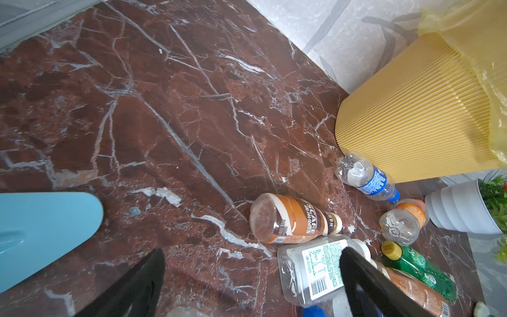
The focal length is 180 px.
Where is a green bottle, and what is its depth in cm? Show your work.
Pixel: (407, 261)
Opposite edges: (381, 247), (455, 288)
Span in the image = √((455 - 381)² + (288 - 247)²) = 85 px
Real span ≈ 16.1 cm
Depth = focal length · real span / span in the image = 180 · 16.1 / 85 = 34.1 cm
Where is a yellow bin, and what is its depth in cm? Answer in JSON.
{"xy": [414, 118], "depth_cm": 29.7}
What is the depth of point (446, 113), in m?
0.27
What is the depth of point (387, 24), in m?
0.42
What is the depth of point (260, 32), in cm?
42.4
